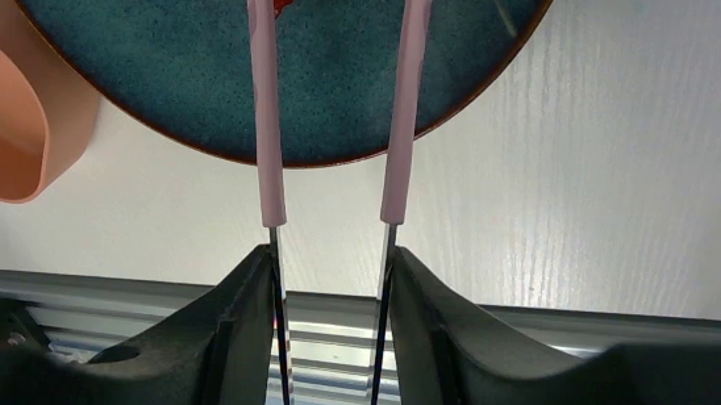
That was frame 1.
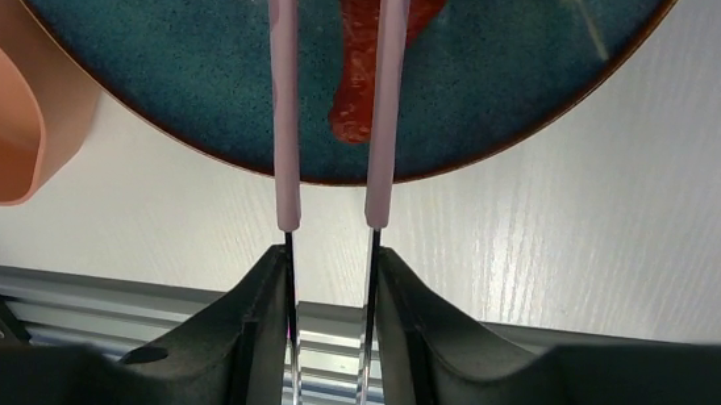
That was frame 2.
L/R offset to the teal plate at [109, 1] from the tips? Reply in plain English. 7.8 cm to the left, more or less.
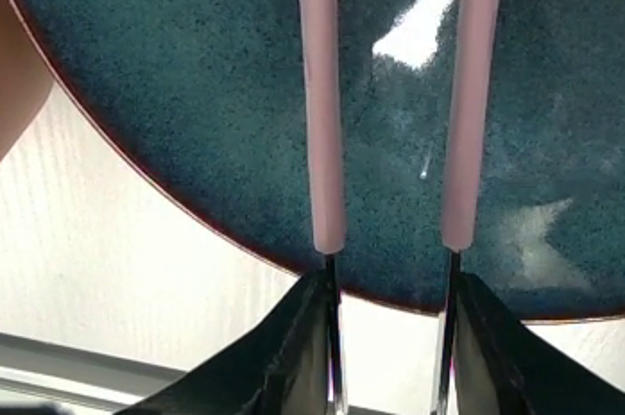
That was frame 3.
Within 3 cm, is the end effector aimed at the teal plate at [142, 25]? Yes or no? No.
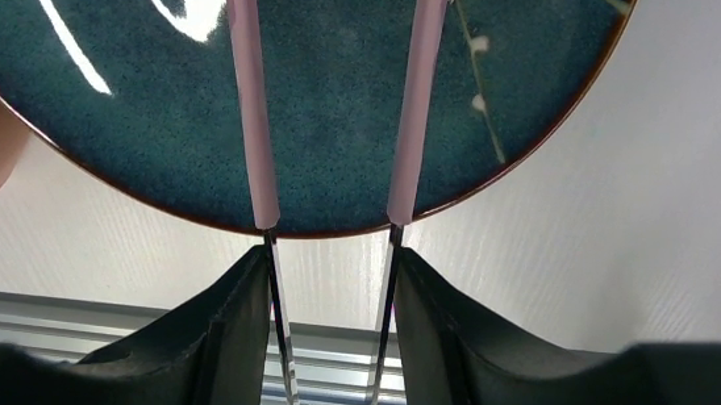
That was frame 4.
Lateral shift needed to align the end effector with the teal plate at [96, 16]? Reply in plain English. 8.2 cm to the left, approximately.
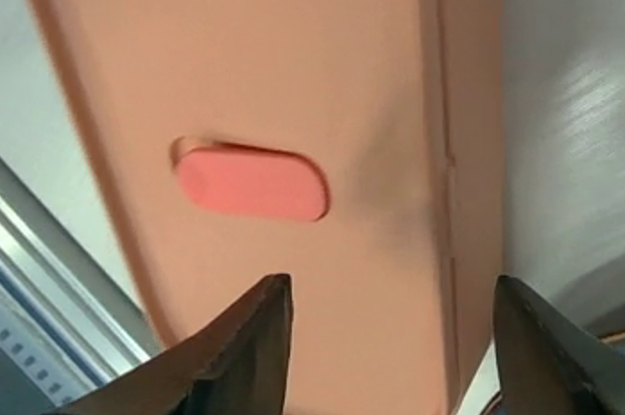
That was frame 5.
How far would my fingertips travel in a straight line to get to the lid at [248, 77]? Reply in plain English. The gap is 5.7 cm.
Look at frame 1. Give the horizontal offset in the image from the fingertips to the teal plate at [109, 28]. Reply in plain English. Something like 9.2 cm to the left.
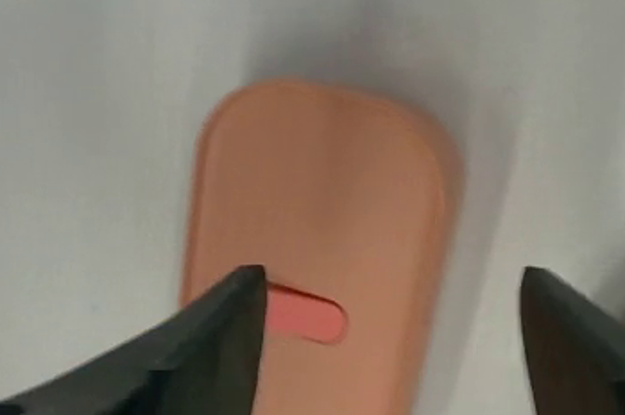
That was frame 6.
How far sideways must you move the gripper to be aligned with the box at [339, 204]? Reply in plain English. My estimate is 2.1 cm to the left.
